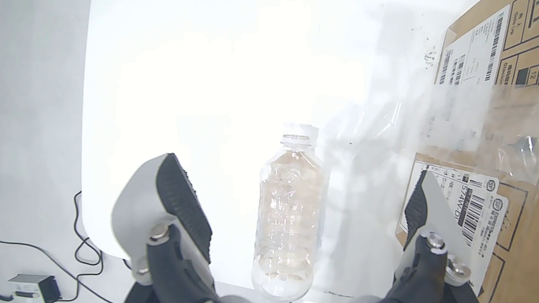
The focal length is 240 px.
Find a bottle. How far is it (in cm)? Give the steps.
Position in the image: (292, 181)
Endpoints: (258, 209), (319, 215)
Size in the image = sqrt((319 - 258)^2 + (215 - 209)^2) = 61 px
Physical size: about 6.9 cm
Distance from the camera = focal length * physical size / size in the image = 240 * 6.9 / 61 = 27.1 cm
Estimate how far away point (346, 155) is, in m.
0.273
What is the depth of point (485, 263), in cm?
13.3
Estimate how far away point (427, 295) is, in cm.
7.0
